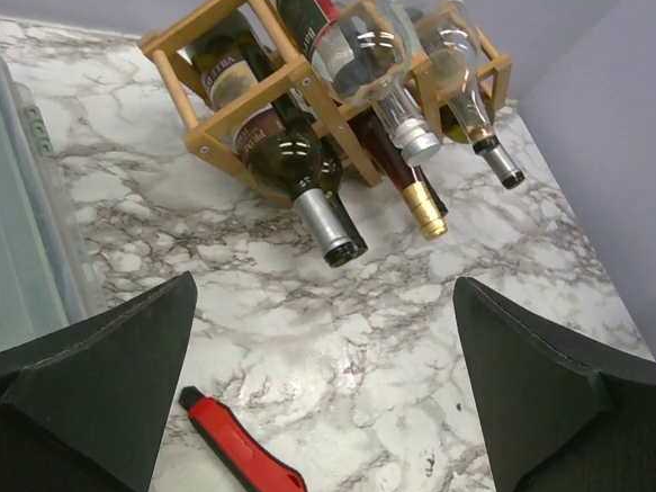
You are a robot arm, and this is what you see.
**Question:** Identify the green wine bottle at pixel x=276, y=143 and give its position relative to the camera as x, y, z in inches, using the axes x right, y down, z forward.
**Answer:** (-2.3, -3.0, 15.2)

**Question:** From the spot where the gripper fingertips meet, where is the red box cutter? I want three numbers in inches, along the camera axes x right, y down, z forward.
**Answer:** (-2.6, 8.0, 9.7)

